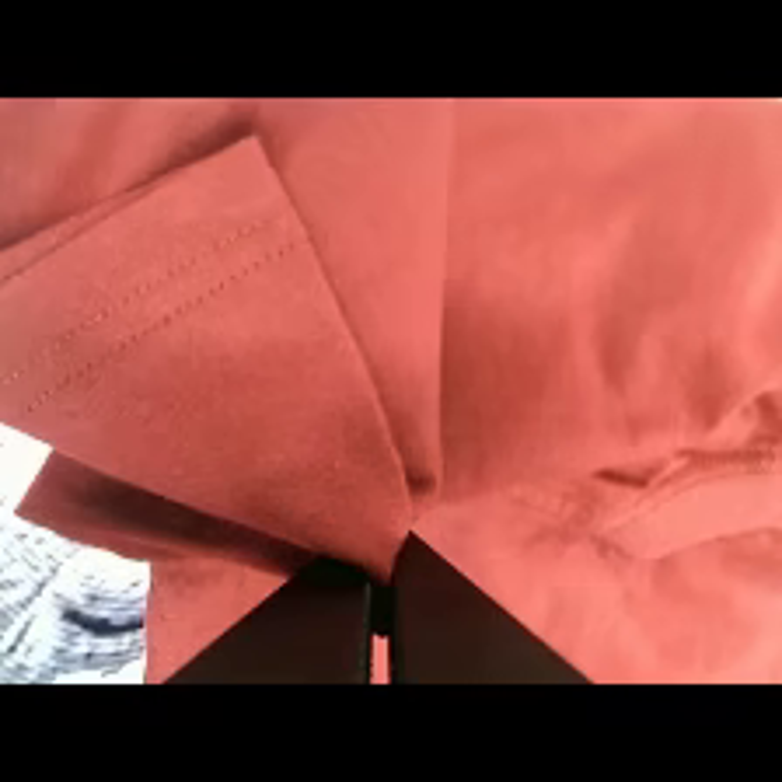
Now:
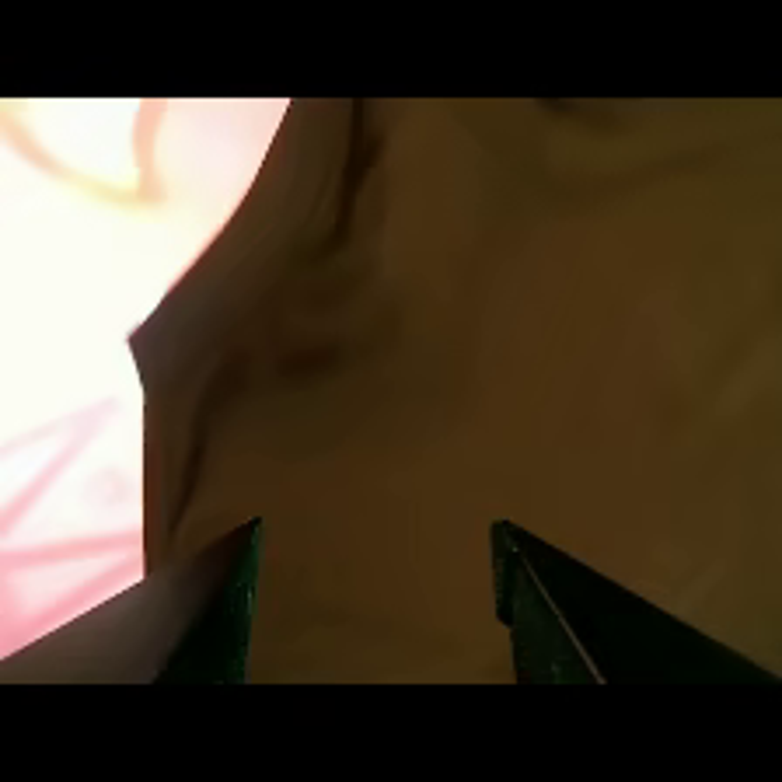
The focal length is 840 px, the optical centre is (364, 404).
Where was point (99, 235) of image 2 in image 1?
out of view
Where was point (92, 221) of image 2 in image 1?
out of view
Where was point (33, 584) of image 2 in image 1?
out of view
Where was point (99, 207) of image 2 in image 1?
out of view
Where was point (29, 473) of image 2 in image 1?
out of view
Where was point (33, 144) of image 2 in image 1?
out of view
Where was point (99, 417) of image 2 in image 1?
out of view
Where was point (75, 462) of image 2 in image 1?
out of view
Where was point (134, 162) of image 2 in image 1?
out of view
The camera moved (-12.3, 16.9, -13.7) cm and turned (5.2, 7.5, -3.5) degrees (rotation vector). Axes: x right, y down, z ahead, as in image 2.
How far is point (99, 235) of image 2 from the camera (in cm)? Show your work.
Match in image 1: out of view, so can't triangulate
Estimated depth ≈ 26.9 cm
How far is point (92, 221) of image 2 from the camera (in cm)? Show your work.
Match in image 1: out of view, so can't triangulate
Estimated depth ≈ 26.7 cm
